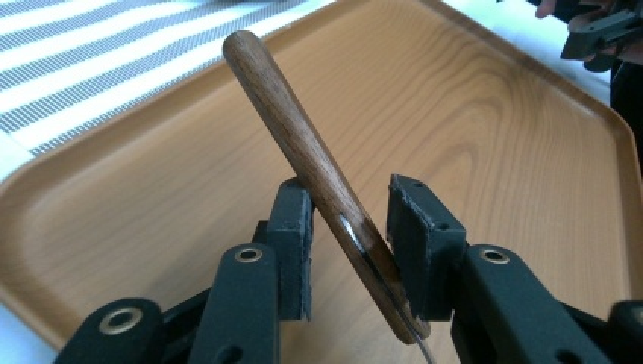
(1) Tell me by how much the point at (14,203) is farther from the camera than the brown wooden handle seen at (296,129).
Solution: about 2.5 centimetres
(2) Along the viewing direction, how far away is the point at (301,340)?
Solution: about 12.1 centimetres
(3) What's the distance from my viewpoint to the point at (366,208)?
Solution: about 16.5 centimetres
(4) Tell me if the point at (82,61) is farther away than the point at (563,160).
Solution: no
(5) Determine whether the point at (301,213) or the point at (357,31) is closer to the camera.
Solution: the point at (301,213)
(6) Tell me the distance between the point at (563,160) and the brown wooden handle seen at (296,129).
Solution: about 25.0 centimetres
